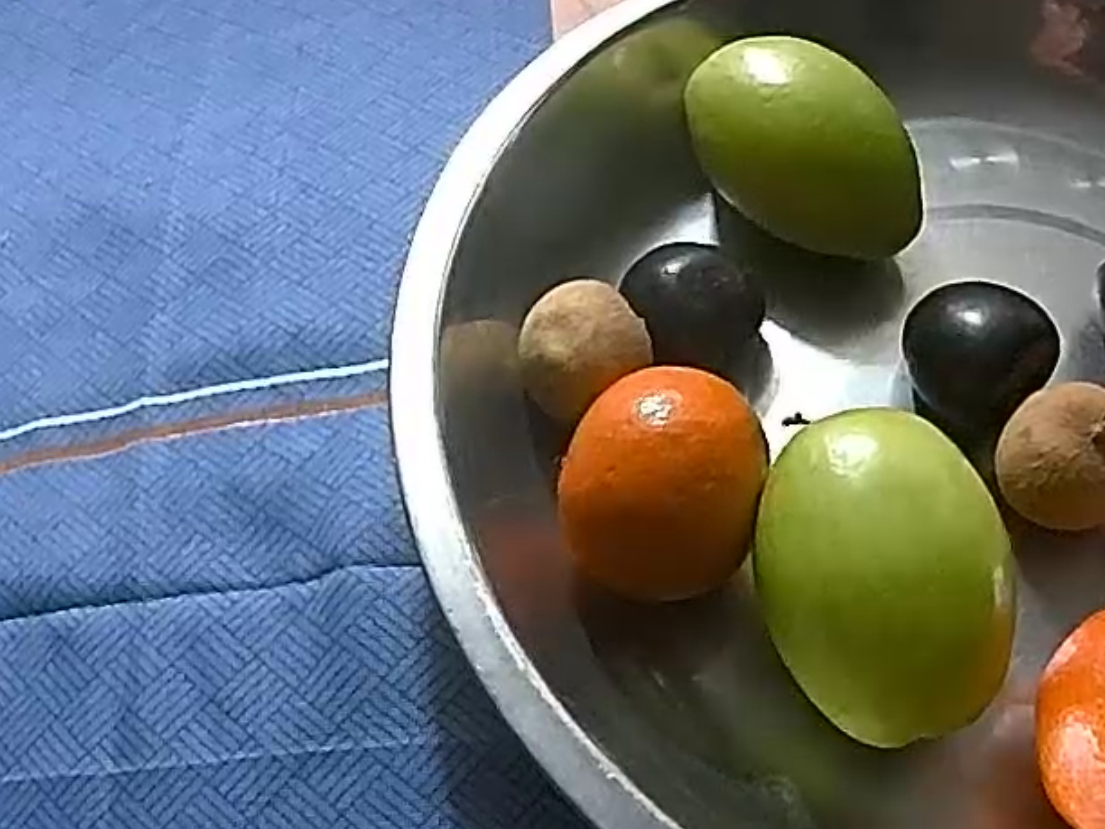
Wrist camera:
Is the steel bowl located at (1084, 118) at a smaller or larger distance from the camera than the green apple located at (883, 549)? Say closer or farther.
Farther
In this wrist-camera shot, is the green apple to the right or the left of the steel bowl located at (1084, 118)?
Left
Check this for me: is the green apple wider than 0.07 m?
No
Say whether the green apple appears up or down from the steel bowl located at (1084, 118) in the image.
Down
